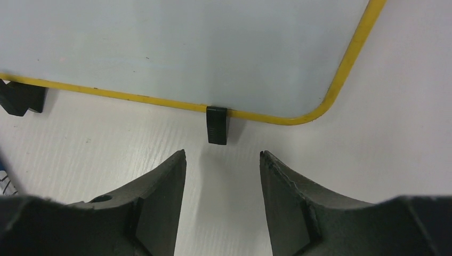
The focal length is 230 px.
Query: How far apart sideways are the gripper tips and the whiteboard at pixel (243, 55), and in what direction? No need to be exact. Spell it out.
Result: Right twelve millimetres
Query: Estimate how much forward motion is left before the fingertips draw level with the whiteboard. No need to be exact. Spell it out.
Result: Twenty-six millimetres
